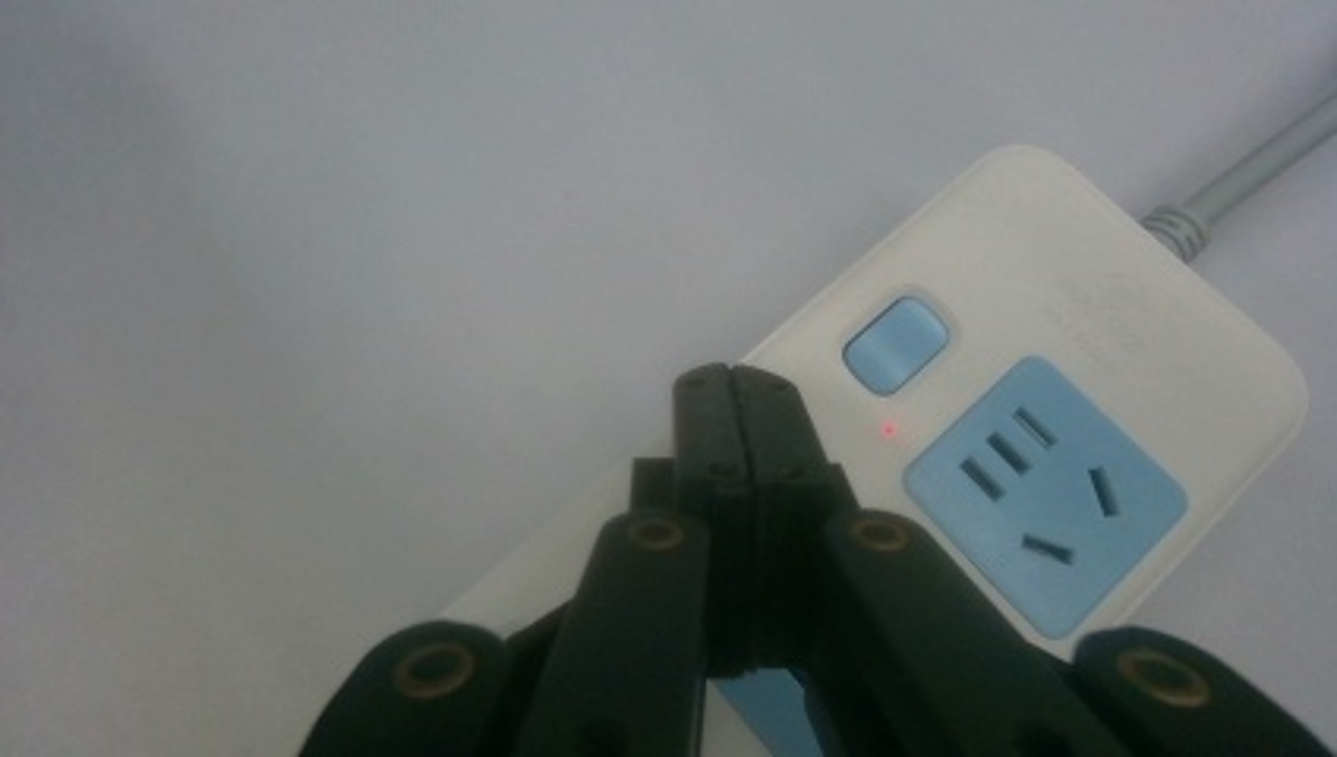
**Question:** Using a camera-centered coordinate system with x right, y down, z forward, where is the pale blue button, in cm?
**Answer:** (4.0, -0.7, 11.7)

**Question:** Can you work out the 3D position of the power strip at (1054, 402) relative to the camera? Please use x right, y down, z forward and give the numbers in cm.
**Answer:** (6.5, 0.4, 11.4)

